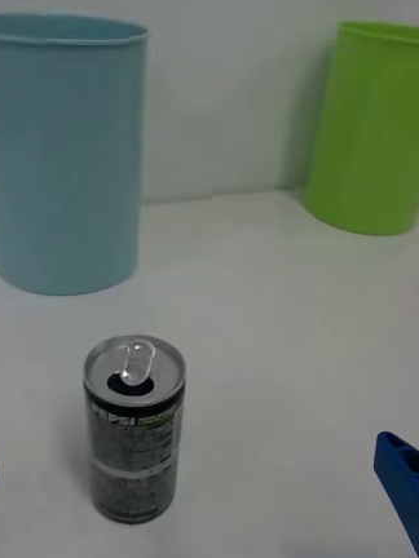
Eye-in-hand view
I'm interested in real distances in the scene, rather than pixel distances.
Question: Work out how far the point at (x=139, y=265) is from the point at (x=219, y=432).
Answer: roughly 248 mm

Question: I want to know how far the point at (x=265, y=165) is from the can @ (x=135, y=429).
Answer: roughly 543 mm

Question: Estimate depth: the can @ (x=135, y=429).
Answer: roughly 239 mm

